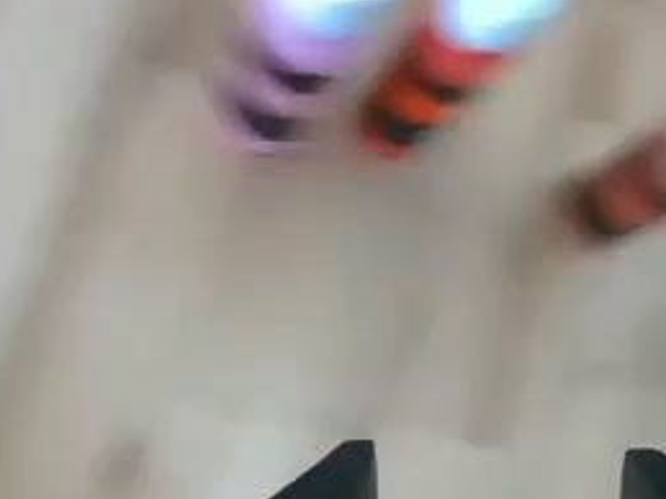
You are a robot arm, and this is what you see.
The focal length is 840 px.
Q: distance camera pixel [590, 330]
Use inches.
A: About 13.2 in.
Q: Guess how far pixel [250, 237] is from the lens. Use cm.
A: 30.2 cm.
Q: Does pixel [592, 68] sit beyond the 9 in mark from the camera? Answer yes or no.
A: yes
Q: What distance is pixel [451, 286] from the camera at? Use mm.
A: The camera is 321 mm from pixel [451, 286].
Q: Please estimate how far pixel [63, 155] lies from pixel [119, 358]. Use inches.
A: My estimate is 2.8 in.
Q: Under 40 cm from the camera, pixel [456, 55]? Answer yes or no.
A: yes
